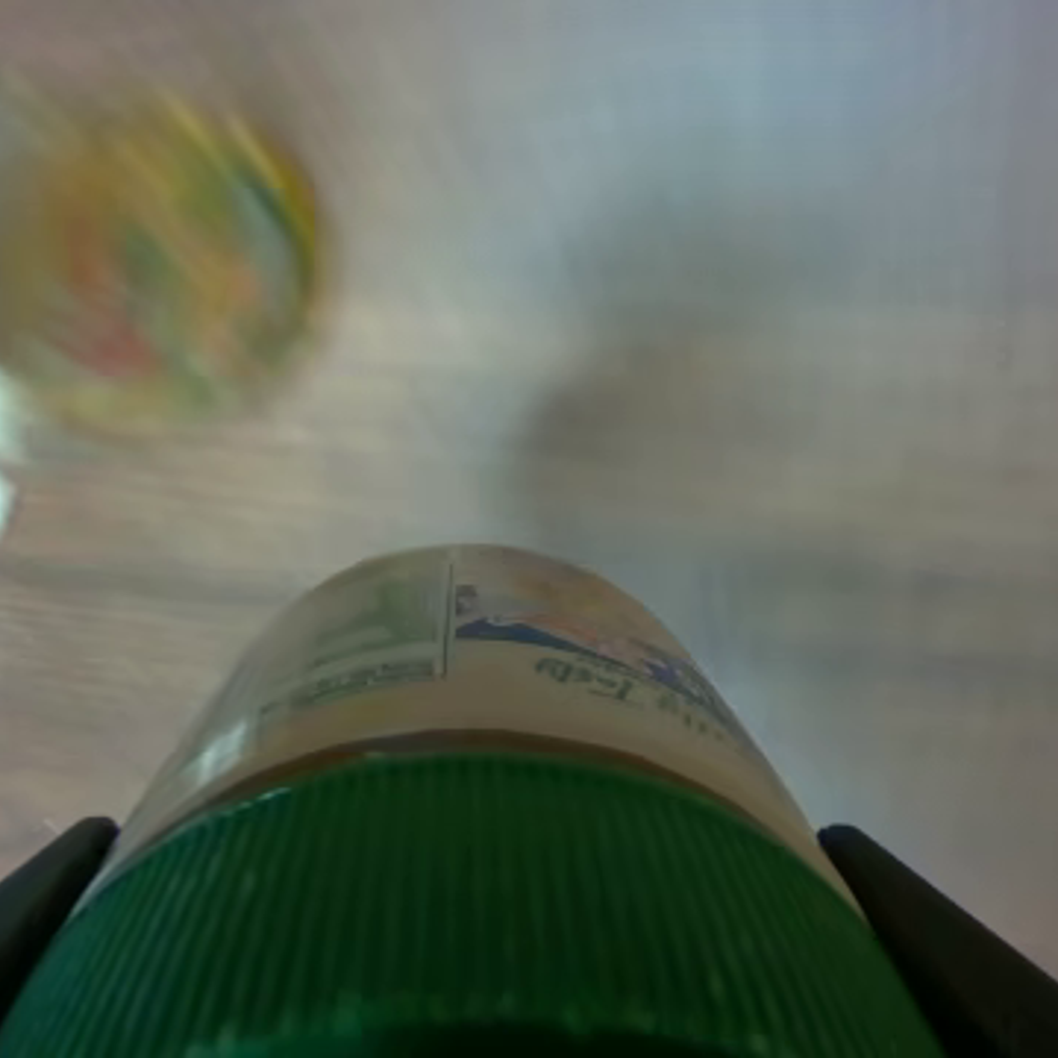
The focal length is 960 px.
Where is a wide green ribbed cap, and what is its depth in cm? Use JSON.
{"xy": [439, 900], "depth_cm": 5.9}
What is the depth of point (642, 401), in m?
0.234
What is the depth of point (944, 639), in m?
0.235
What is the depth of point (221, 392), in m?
0.252
